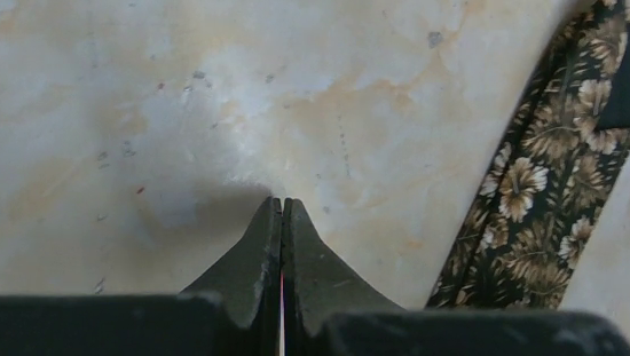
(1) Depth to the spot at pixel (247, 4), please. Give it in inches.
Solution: 5.5
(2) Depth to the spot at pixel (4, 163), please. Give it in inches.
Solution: 4.5
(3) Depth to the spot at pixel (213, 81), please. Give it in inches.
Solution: 5.5
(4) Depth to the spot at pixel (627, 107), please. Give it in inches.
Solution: 9.0
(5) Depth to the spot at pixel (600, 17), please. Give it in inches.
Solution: 8.0
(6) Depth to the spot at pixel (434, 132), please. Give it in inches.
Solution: 7.3
